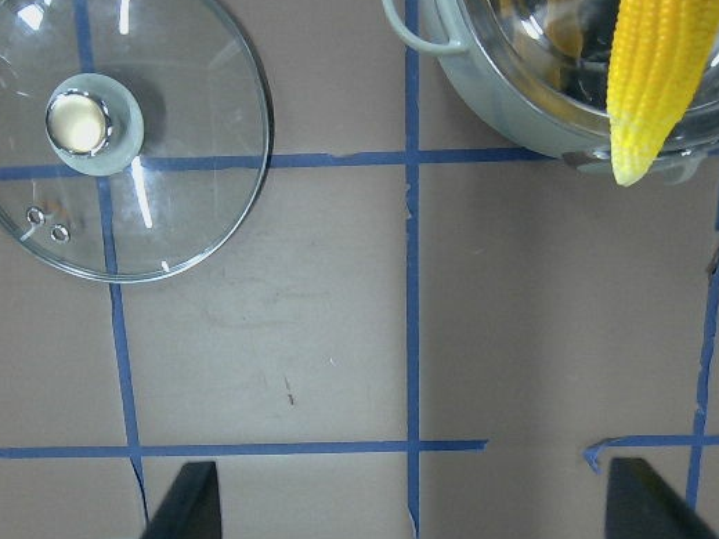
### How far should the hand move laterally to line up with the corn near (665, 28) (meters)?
Right: 0.103 m.

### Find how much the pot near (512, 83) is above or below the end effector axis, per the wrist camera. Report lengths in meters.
Up: 0.124 m.

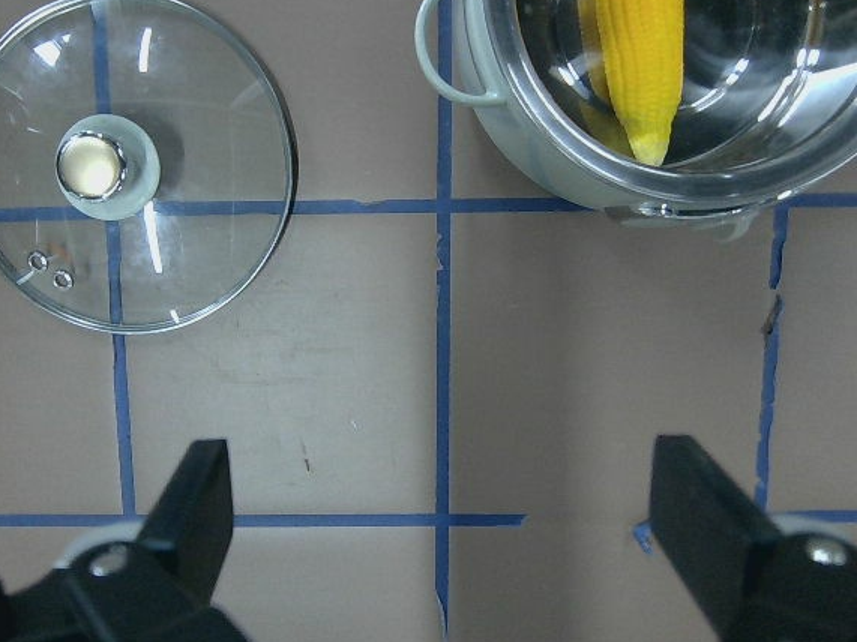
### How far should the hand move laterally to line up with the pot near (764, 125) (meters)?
Right: 0.206 m.

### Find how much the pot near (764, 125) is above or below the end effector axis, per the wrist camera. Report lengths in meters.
Up: 0.079 m.

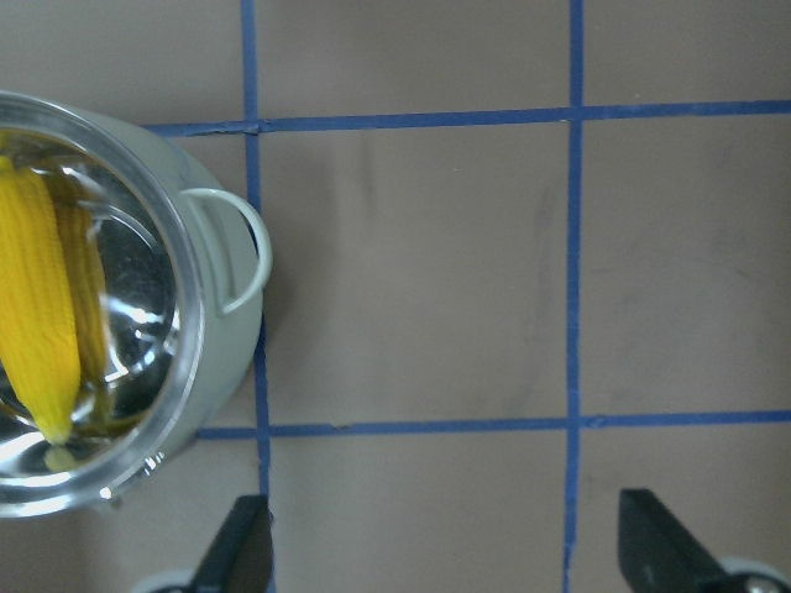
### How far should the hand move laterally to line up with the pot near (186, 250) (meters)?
Left: 0.125 m.

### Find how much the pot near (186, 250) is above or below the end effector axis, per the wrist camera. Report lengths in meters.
Up: 0.068 m.

